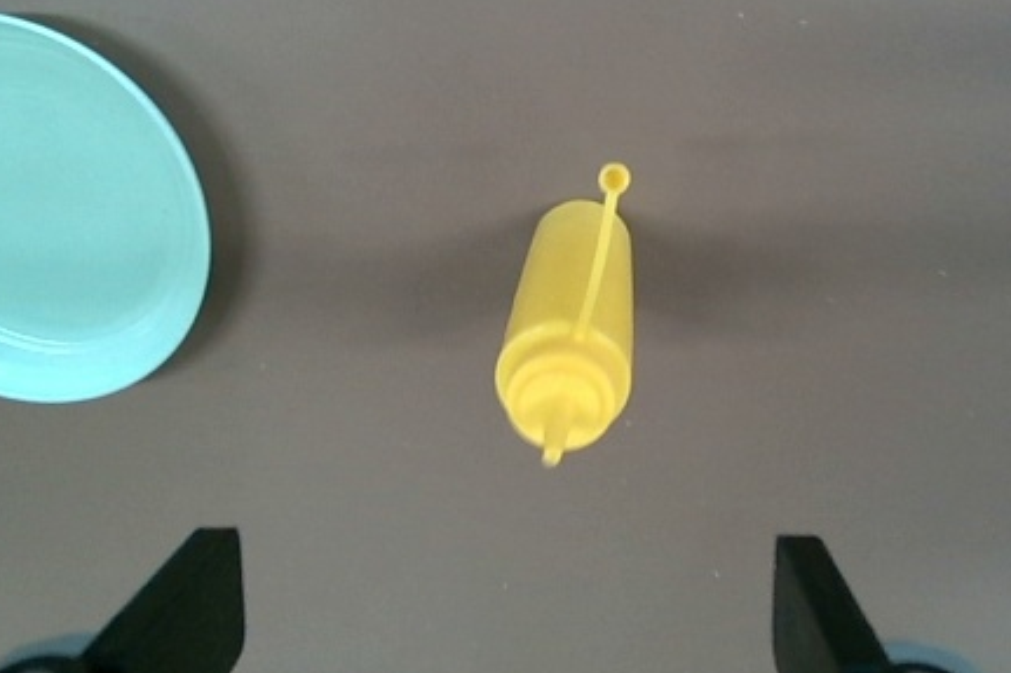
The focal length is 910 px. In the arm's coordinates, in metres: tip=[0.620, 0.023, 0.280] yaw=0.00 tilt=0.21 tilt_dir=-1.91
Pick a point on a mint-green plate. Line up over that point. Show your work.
Mint-green plate: at (15, 226)
Going straight down, the gripper lands at: (588, 164)
Gap right in the picture ≈ -0.290 m
Gap up in the picture ≈ -0.032 m
Picture right, in the arm's axes = (cos(yaw), sin(yaw)) = (cos(0.00), sin(0.00)) = (1.000, 0.000)
Picture up, in the arm's axes = (-sin(yaw), cos(yaw)) = (0.000, 1.000)
Move = gap right · picture right + gap up · picture up = -0.290 · (1.000, 0.000) + (-0.032) · (0.000, 1.000) = (-0.290, -0.032) m
Goal = tip + move = (0.620, 0.023) + (-0.290, -0.032) = (0.330, -0.009) m
Length of the move = √((-0.290)² + (-0.032)²) = 0.292 m
Lined up before the move (within 0.02 m)? 0.292 ≥ 0.02, so no
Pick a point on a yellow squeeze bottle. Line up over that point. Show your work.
Yellow squeeze bottle: at (566, 348)
Going straight down, the gripper lands at: (588, 164)
Gap right in the picture ≈ -0.001 m
Gap up in the picture ≈ -0.028 m
Picture right, in the arm's axes = (cos(yaw), sin(yaw)) = (cos(0.00), sin(0.00)) = (1.000, 0.000)
Picture up, in the arm's axes = (-sin(yaw), cos(yaw)) = (0.000, 1.000)
Move = gap right · picture right + gap up · picture up = -0.001 · (1.000, 0.000) + (-0.028) · (0.000, 1.000) = (-0.001, -0.028) m
Goal = tip + move = (0.620, 0.023) + (-0.001, -0.028) = (0.619, -0.005) m
Length of the move = √((-0.001)² + (-0.028)²) = 0.028 m
Lined up before the move (within 0.02 m)? 0.028 ≥ 0.02, so no
